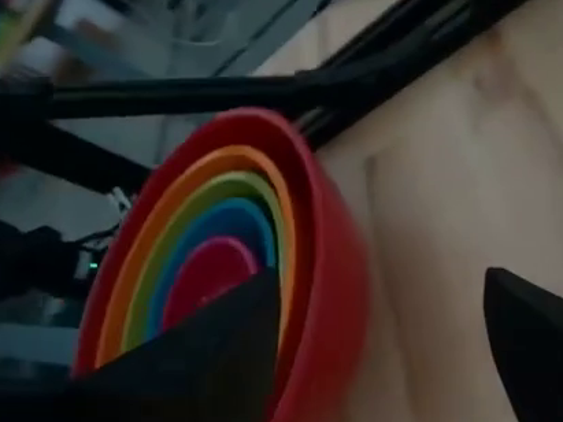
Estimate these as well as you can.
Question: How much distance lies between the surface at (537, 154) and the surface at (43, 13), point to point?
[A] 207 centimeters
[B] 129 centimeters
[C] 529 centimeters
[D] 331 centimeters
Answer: A

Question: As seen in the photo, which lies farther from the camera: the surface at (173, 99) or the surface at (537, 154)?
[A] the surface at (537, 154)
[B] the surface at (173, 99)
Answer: B

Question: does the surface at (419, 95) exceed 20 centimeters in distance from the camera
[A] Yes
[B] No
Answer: A

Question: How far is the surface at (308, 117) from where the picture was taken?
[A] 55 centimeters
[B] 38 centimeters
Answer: B

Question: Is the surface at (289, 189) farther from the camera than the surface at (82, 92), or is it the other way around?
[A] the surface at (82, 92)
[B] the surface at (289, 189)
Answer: A

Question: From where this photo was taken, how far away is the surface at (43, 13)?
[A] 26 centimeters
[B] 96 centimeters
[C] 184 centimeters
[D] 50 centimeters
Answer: C

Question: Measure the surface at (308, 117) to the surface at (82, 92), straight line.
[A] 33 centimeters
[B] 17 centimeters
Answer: B

